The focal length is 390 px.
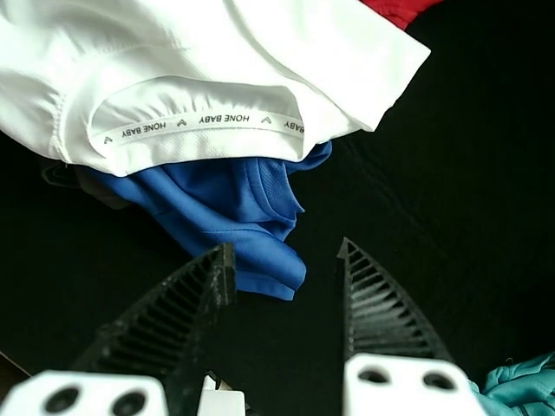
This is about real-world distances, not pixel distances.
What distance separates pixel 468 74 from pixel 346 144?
3.83 inches

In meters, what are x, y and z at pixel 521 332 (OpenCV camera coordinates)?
(0.185, 0.095, 0.288)

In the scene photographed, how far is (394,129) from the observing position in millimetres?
288

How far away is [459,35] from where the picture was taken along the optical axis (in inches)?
11.01

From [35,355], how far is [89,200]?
0.433 ft

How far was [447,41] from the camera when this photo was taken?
0.920ft

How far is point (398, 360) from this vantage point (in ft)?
0.257

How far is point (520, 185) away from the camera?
28.3 centimetres

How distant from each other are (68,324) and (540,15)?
16.38 inches

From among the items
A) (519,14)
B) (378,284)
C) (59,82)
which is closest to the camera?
(378,284)

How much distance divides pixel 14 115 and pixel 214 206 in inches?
4.09

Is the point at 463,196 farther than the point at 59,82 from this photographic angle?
Yes

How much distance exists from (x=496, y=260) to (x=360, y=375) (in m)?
0.258

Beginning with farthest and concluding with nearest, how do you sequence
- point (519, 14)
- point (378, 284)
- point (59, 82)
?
point (519, 14) > point (59, 82) > point (378, 284)

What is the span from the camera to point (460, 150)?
0.935 ft

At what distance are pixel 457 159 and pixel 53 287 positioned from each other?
0.321 m

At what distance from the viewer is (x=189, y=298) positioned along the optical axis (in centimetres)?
10.3

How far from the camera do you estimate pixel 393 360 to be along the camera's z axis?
3.08 inches

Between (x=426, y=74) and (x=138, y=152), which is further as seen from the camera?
(x=426, y=74)

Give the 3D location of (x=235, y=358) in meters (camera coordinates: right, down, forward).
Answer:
(-0.025, 0.120, 0.304)

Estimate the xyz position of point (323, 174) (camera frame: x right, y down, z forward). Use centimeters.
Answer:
(4.1, -2.1, 29.4)

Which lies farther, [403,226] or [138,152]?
[403,226]

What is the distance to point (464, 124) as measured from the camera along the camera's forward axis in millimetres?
284
